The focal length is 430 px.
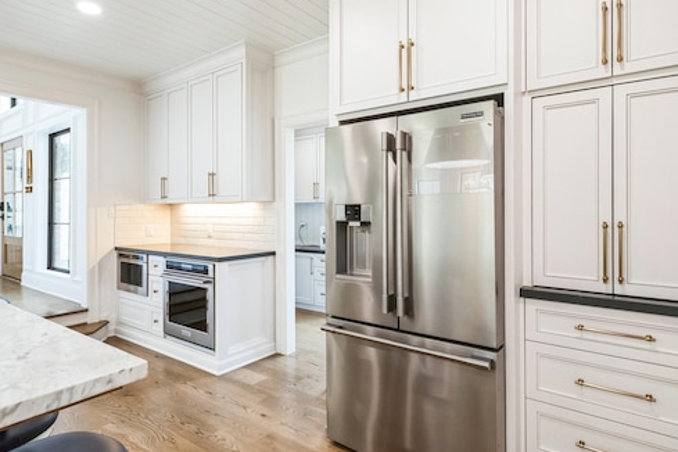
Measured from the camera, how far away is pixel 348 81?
247cm

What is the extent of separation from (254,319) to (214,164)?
1.48m

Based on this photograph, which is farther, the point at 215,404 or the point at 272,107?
the point at 272,107

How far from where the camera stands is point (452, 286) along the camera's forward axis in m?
2.03

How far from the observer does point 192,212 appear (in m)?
4.67

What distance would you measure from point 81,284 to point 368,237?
354 cm

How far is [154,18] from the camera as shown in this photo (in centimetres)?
306

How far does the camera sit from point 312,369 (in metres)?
3.65

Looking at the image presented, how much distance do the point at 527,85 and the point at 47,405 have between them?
2.17 meters

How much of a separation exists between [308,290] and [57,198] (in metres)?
3.26

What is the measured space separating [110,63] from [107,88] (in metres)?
0.44

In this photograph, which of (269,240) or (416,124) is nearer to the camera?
(416,124)

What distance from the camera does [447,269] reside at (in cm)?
204

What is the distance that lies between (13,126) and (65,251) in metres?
2.15

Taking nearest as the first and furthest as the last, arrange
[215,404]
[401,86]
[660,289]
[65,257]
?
[660,289], [401,86], [215,404], [65,257]

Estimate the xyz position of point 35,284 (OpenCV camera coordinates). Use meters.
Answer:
(-3.77, 0.73, 5.14)

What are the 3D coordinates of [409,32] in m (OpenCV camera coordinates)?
(0.37, -1.02, 2.23)

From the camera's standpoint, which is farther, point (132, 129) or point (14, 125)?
point (14, 125)

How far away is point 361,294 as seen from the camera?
2305mm

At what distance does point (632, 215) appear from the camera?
1876mm

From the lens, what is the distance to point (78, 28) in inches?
124

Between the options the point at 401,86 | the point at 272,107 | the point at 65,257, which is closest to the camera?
the point at 401,86

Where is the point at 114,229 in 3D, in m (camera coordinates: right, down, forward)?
(-2.40, 0.03, 4.43)
